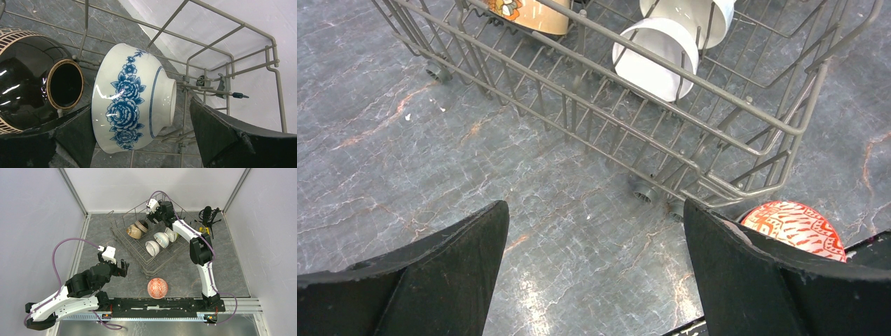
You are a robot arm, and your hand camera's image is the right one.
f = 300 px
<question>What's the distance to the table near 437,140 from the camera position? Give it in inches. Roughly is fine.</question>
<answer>16</answer>
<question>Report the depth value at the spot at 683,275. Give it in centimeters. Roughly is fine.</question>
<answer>37</answer>
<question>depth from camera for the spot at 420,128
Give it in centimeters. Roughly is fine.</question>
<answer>42</answer>
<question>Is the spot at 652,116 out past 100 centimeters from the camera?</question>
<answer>nope</answer>
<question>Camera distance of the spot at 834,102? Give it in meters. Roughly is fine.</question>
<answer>0.47</answer>
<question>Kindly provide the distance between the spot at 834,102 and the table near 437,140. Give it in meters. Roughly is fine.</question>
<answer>0.60</answer>
